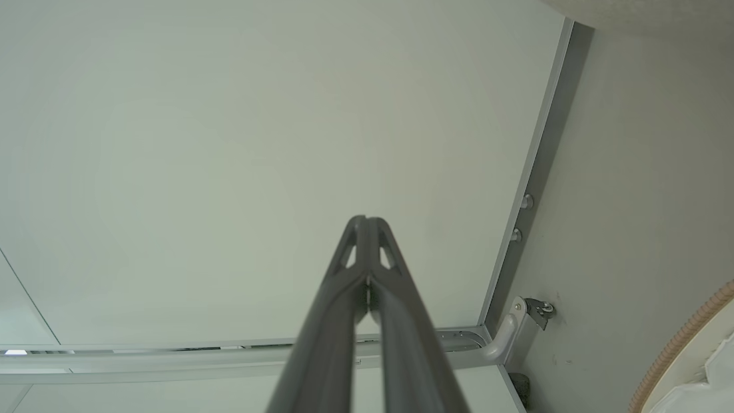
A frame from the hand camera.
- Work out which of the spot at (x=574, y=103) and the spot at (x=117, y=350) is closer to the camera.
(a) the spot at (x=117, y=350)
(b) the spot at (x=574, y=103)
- b
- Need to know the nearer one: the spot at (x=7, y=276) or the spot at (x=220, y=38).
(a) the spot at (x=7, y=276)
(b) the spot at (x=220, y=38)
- b
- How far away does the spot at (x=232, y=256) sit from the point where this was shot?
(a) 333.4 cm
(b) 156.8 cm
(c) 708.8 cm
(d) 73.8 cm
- d
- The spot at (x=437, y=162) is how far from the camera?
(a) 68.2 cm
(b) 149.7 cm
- a
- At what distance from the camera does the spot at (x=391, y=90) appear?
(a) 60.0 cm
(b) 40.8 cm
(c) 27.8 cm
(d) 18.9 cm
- a
